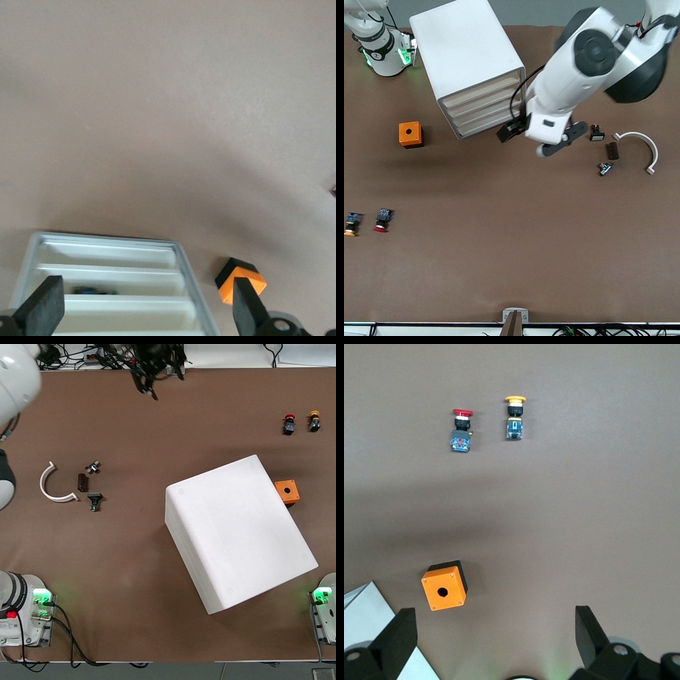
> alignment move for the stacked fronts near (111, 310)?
Move 73 millimetres left and 156 millimetres down.
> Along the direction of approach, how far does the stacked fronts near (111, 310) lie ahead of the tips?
About 265 millimetres along the axis.
